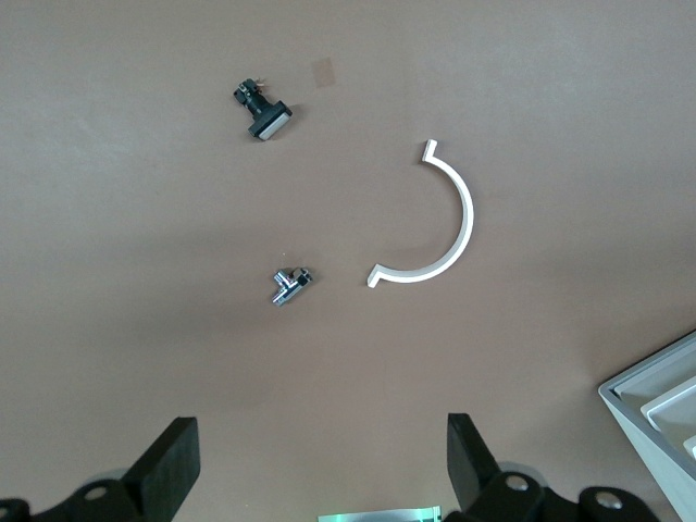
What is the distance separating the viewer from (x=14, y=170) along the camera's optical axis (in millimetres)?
519

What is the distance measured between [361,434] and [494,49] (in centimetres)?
53.9

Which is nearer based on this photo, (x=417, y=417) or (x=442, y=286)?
(x=442, y=286)

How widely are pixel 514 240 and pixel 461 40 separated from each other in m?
0.249

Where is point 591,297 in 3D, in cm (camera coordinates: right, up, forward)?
(32.2, -4.3, 56.2)

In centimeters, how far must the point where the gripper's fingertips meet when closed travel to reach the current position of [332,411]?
47.1

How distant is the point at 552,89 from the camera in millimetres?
494

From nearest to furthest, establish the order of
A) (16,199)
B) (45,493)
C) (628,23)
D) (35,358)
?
(628,23) < (16,199) < (35,358) < (45,493)

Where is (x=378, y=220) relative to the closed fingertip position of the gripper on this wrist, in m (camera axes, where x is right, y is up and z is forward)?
(0.045, 0.120, 0.371)

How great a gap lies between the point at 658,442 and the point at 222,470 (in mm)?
581

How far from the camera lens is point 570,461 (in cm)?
63.2

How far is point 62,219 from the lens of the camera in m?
0.536

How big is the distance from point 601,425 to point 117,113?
2.557 feet

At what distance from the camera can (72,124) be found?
0.504 metres

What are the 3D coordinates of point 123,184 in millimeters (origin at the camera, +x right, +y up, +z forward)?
(-285, 102, 524)

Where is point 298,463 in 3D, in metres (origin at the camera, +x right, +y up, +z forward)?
(-0.080, -0.300, 0.635)

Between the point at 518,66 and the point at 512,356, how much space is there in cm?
37.2

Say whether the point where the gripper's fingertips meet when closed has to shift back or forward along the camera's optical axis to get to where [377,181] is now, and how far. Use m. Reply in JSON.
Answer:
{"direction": "forward", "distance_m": 0.359}

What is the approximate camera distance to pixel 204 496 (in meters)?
0.653

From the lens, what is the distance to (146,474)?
11.4 centimetres

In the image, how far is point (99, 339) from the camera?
0.582 m

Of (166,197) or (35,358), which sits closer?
(166,197)

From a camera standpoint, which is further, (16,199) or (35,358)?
(35,358)

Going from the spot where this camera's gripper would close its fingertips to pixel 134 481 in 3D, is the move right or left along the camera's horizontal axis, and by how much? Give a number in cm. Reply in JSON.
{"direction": "left", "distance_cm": 4.9}

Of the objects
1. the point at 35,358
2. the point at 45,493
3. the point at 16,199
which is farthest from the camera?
the point at 45,493

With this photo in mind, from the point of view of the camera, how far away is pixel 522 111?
0.500 meters

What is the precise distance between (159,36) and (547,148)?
476 mm
